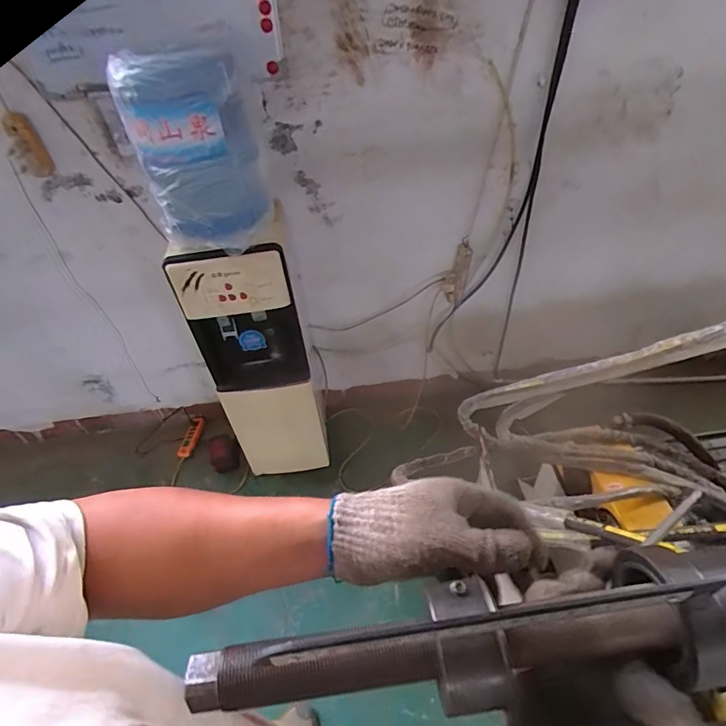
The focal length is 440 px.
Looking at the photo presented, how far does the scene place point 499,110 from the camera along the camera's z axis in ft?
3.977

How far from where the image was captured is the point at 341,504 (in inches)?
12.89

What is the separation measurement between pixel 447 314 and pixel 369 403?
1.778ft

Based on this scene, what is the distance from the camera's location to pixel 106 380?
179.6 cm

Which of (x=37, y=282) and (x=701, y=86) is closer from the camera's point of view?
(x=701, y=86)

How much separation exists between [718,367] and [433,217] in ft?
5.131

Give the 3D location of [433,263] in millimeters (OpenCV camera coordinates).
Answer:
(242, -340, 1523)

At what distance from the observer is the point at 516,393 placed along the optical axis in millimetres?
934

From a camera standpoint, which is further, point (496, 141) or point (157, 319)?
point (157, 319)

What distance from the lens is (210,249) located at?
1.086 metres

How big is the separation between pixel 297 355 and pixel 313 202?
0.479 m

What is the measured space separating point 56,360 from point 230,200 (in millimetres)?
1185

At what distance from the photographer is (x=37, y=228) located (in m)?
1.298

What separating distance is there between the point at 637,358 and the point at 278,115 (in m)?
1.012

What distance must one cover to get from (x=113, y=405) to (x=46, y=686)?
188.0 cm

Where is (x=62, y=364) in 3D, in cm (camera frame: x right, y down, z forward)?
(-117.3, 0.6, 173.1)

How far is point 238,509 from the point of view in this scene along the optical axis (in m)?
0.350

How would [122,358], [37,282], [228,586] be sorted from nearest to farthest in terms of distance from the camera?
[228,586] < [37,282] < [122,358]

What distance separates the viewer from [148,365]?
1.729 meters

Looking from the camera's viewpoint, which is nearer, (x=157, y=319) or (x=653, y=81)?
(x=653, y=81)

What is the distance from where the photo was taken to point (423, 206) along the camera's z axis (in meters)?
1.389

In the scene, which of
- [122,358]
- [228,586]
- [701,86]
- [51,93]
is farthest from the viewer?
[122,358]

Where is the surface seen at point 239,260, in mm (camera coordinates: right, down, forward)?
(-308, -254, 1101)
